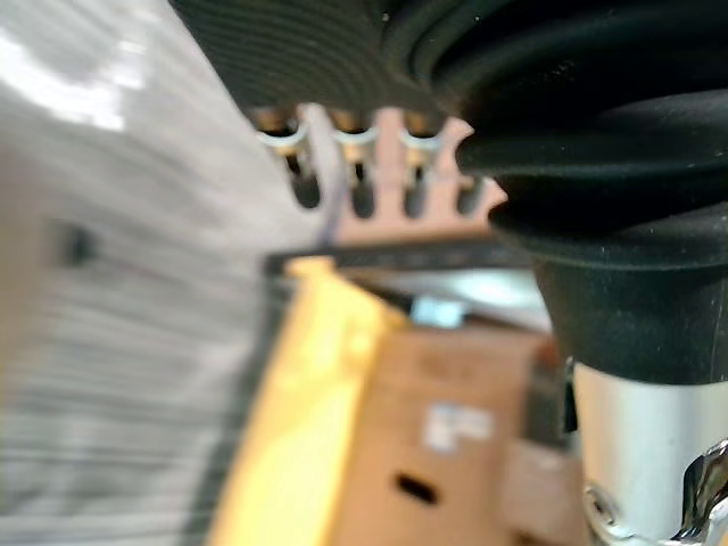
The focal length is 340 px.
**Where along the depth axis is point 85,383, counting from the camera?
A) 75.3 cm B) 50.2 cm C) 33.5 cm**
B

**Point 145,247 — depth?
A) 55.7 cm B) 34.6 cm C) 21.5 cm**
A

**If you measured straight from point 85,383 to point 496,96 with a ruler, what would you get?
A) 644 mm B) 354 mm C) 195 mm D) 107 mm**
A

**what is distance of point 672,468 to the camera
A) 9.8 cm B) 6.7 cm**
A

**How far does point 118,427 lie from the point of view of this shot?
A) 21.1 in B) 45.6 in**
A

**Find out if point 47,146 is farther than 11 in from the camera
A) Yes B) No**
A

